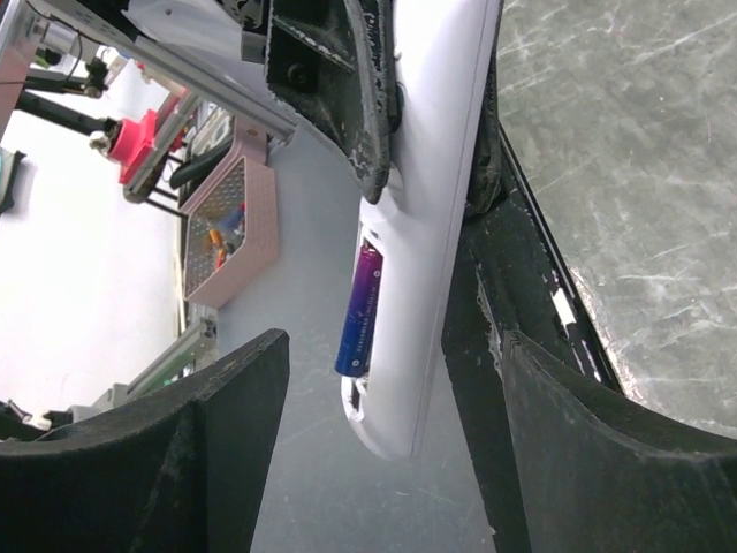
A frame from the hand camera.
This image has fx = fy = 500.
For the spot at pixel (293, 164) and the spot at pixel (23, 308), which is farther from the camera?
the spot at pixel (23, 308)
For the spot at pixel (68, 401) and the spot at pixel (343, 470), which is farther from the camera?
the spot at pixel (68, 401)
For the spot at pixel (175, 328) and the spot at pixel (565, 160), which is farther from the camera?
the spot at pixel (175, 328)
I want to know how far the spot at pixel (180, 303) is from the camera. I need it in feet. Roughly is fine.
10 feet
